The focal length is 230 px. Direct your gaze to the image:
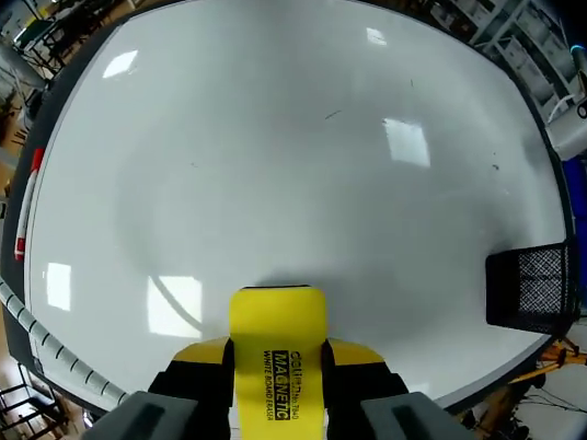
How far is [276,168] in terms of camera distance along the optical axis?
0.17m

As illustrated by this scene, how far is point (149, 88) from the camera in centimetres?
17.9

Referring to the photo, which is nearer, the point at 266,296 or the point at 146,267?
the point at 266,296

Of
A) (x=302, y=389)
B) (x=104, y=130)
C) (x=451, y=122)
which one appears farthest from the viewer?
(x=451, y=122)

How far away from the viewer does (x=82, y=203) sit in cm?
14.6

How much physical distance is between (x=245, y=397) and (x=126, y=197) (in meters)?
0.17

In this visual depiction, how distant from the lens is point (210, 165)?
16.3 cm

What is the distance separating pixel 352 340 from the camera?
0.14m

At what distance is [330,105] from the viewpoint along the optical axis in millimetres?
186

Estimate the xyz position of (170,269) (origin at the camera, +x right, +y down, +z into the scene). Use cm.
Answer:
(-8.7, 3.4, 14.4)

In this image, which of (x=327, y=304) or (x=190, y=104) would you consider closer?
(x=327, y=304)

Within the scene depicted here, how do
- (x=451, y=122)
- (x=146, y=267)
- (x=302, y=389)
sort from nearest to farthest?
(x=302, y=389) < (x=146, y=267) < (x=451, y=122)

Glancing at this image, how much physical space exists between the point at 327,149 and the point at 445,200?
0.12 m

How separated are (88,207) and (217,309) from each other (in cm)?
15.2

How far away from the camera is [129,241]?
5.70 inches

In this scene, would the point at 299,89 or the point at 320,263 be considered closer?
the point at 320,263

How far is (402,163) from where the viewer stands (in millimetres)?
179

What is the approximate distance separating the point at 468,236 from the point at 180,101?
295 mm

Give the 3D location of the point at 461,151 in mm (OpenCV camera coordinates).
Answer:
(182, -78, 194)

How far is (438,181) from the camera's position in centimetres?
18.0

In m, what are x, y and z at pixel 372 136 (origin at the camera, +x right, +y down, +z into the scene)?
(0.069, -0.073, 0.182)

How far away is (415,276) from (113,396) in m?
0.28

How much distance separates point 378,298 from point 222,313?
11.1 cm
